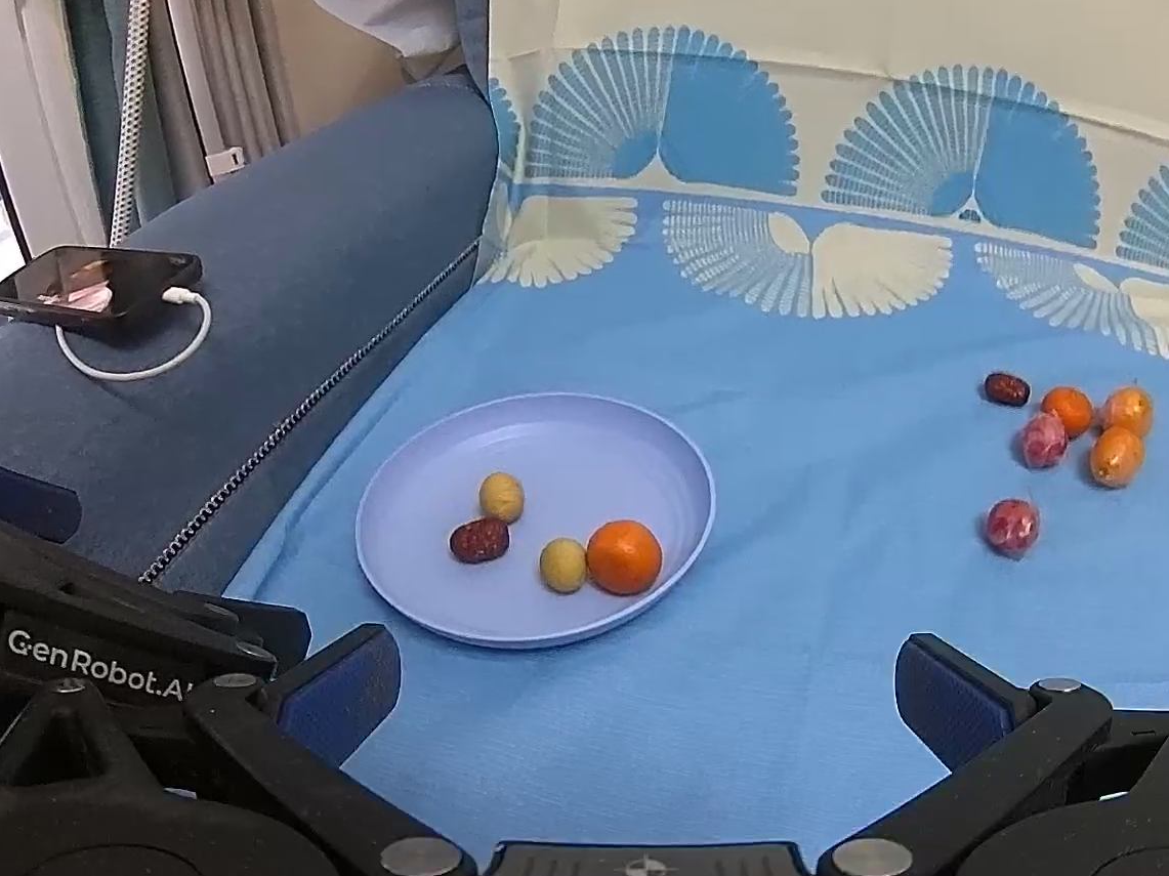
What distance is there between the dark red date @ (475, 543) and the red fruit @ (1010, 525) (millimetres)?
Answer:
290 millimetres
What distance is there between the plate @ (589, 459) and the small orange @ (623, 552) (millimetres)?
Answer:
108 millimetres
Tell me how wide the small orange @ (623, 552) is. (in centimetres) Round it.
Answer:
4 centimetres
